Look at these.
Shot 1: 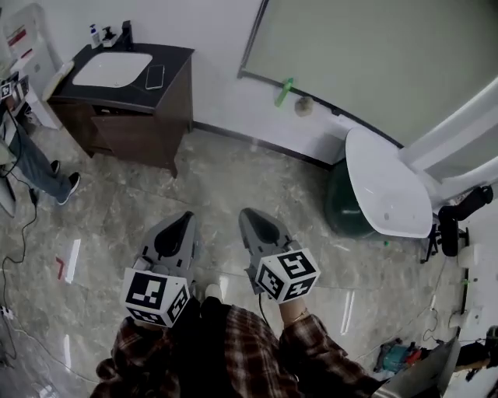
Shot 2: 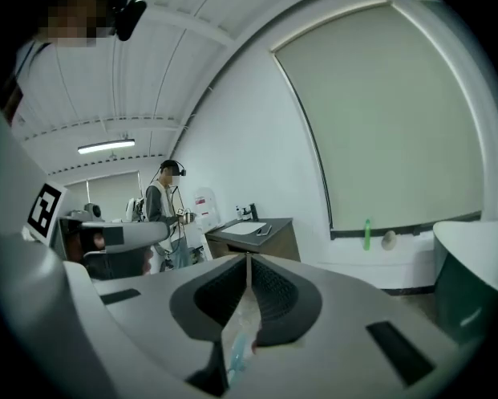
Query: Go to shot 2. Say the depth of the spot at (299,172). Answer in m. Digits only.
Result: 0.91
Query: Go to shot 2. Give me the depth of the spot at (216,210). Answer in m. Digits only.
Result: 1.97
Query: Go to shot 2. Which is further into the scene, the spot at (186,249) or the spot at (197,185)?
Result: spot at (197,185)
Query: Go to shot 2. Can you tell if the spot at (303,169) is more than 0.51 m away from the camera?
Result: Yes
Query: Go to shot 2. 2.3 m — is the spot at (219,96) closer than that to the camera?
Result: Yes
